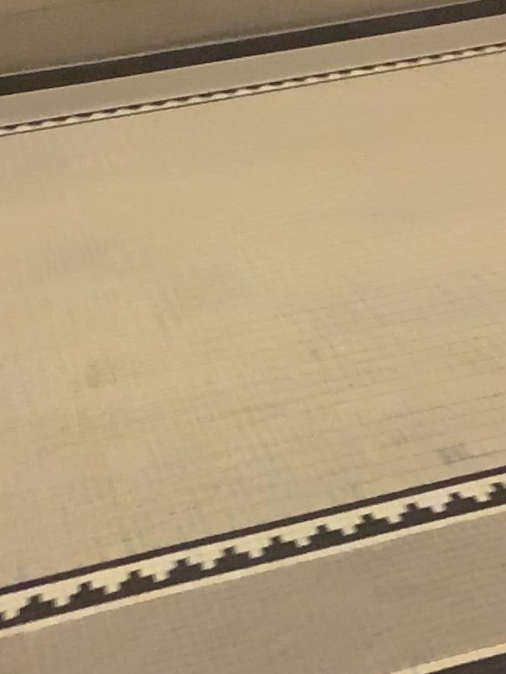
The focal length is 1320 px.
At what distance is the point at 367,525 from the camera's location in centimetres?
218

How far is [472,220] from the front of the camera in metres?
3.22

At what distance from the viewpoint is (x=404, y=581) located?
2050mm

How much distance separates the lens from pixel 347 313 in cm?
283

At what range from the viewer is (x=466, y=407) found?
2463 millimetres

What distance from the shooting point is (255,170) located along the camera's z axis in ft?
12.0

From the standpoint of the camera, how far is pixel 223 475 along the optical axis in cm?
234

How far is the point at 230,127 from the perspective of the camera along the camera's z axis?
3995 mm

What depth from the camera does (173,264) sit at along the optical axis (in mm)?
3136
